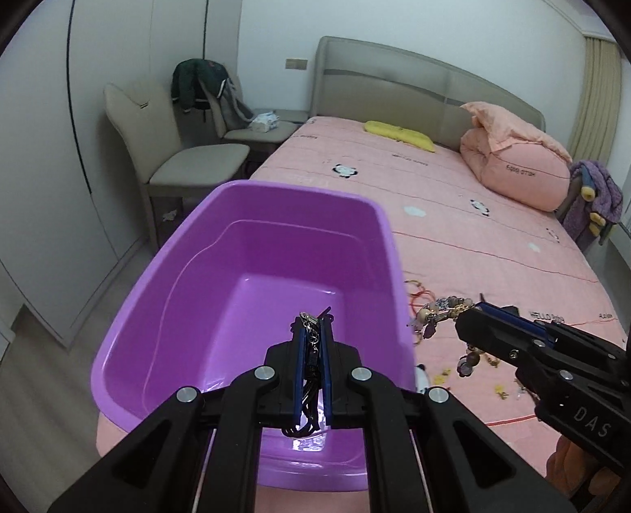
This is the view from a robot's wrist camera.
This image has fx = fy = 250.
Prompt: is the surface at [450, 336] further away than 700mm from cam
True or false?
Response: False

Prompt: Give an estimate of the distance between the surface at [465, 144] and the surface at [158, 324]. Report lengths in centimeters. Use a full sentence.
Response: As the crow flies, the surface at [465, 144] to the surface at [158, 324] is 186.5cm.

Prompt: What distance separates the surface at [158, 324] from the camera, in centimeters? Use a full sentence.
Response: In camera coordinates, the surface at [158, 324] has a depth of 21.1cm.

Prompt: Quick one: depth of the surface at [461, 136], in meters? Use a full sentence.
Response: The depth of the surface at [461, 136] is 1.455m.

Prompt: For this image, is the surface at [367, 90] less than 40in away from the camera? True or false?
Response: False

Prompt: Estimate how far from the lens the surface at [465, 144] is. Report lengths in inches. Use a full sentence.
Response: From the viewpoint of this photo, the surface at [465, 144] is 53.9in away.

